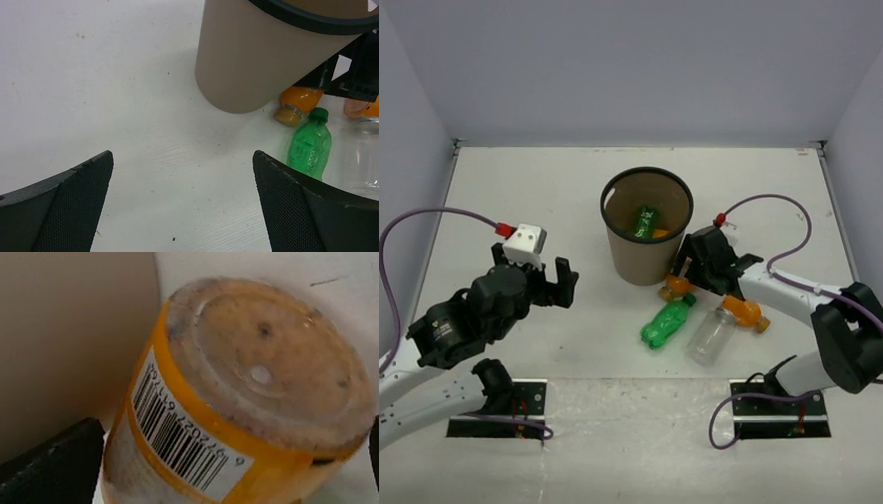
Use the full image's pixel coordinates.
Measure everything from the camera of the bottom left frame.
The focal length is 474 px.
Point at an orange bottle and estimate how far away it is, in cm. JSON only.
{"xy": [231, 429], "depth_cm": 10.4}
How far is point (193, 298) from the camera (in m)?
0.128
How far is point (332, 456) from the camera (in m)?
0.113
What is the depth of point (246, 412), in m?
0.106
